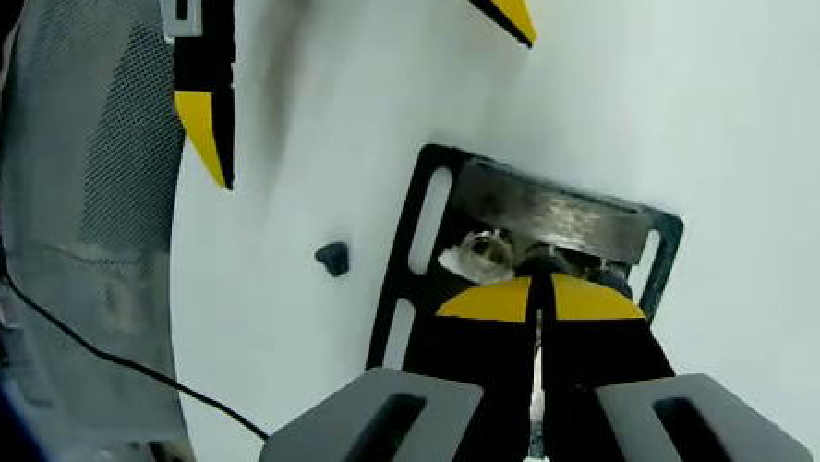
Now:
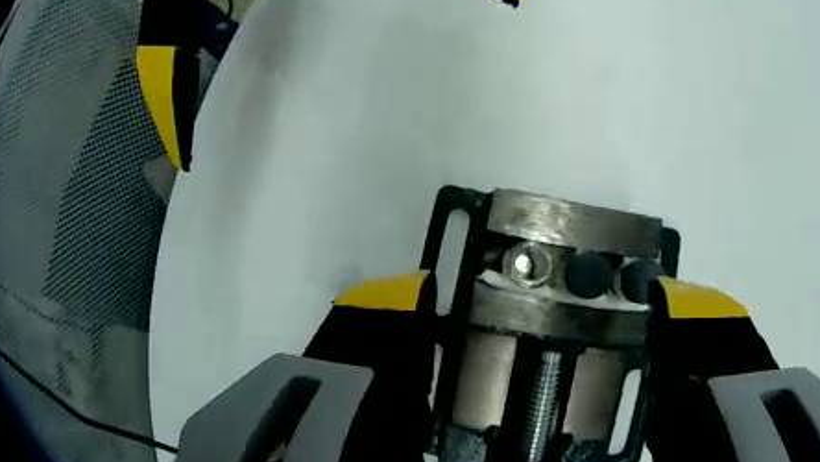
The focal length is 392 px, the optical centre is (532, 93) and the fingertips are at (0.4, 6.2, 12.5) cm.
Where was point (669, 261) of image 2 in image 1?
[666, 252]
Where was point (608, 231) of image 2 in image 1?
[583, 229]
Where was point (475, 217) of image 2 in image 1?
[456, 180]
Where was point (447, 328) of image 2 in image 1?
[420, 288]
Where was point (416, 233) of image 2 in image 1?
[400, 187]
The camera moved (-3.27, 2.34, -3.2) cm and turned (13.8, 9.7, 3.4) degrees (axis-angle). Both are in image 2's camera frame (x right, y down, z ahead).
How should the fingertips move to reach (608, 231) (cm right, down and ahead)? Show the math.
Same point in image 1: (583, 229)
Lens distortion: small
Corrected for the turn = (583, 229) rotated by (-13.8, -9.7, -3.4) degrees = (530, 343)
Disparity in y = 343 - 231 = 112 px
Pixels from centre = 343 - 93 = 250 px
Depth = (focal length · move down - pixels from centre · move ahead) / disparity = (392 · 2.34 - 250 · (-3.2)) / 112 = (917.28 - (-800)) / 112 = 1717.28 / 112 = 15.3 cm
Right of the camera ≈ 3.2 cm
Down from the camera ≈ 5.8 cm
Offset = (right, down, depth) - fingertips = (3.2, 5.8, 15.3) - (0.4, 6.2, 12.5) = (2.8, -0.4, 2.8) cm
Between the fingers? no
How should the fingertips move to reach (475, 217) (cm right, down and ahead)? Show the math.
Same point in image 1: (456, 180)
Lens distortion: small
Corrected for the turn = (456, 180) rotated by (-13.8, -9.7, -3.4) degrees = (382, 302)
Disparity in x = 382 - 475 = -93 px
Pixels from centre = 382 - 532 = -150 px
Depth = (focal length · move right - pixels from centre · move ahead) / disparity = (392 · (-3.27) - (-150) · (-3.2)) / (-93) = (-1281.84 - 480) / (-93) = -1761.84 / (-93) = 18.9 cm
Right of the camera ≈ -2.9 cm
Down from the camera ≈ 6.2 cm
Offset = (right, down, depth) - fingertips = (-2.9, 6.2, 18.9) - (0.4, 6.2, 12.5) = (-3.3, 0.0, 6.4) cm
Between the fingers? no
